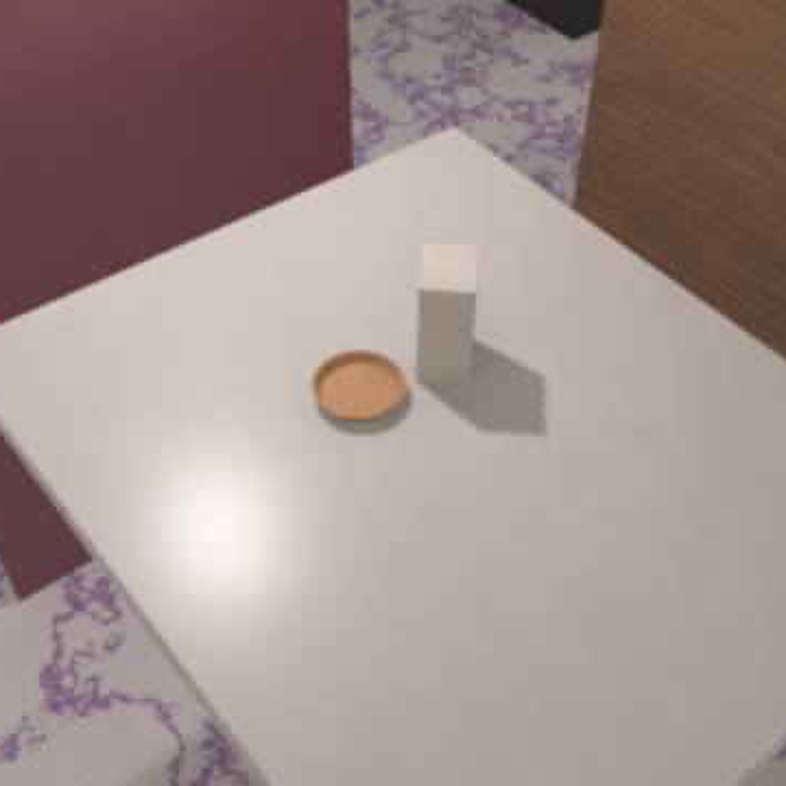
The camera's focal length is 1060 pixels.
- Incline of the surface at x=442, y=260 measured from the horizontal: 0°
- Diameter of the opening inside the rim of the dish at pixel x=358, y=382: 7.8 cm
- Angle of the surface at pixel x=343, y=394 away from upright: 90°
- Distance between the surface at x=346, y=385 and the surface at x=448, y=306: 12.7 cm
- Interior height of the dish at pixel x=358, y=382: 1.0 cm
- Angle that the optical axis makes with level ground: 47°
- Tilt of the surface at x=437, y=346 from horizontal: 90°
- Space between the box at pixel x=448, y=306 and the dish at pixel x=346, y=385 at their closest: 1.2 cm
